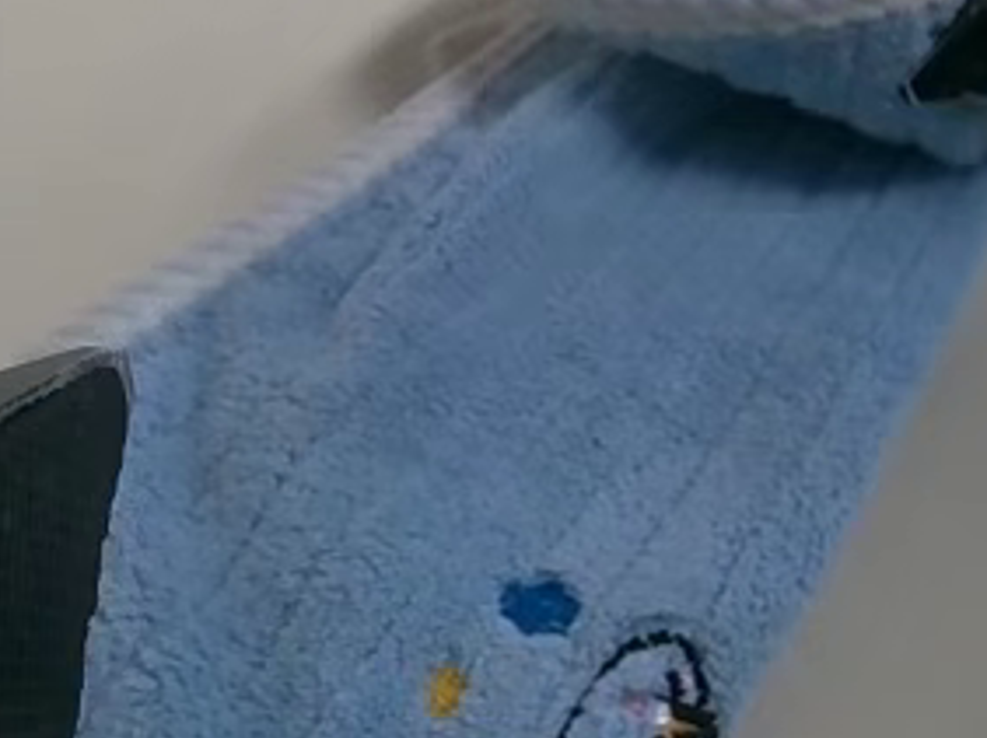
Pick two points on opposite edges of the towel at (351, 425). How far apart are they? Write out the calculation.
Real span ≈ 11.7 cm
Opposite edges: (113, 301), (774, 646)
Span in the image = √((774 - 113)² + (646 - 301)²) = 746 px
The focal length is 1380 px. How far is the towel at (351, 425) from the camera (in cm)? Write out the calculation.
Distance from the camera = focal length · real span / span in the image = 1380 · 11.7 / 746 = 21.6 cm
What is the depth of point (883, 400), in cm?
22.4
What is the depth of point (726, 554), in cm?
19.4
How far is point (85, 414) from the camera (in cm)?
9.4
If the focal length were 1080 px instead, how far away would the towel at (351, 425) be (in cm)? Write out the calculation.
Distance from the camera = focal length · real span / span in the image = 1080 · 11.7 / 746 = 16.9 cm
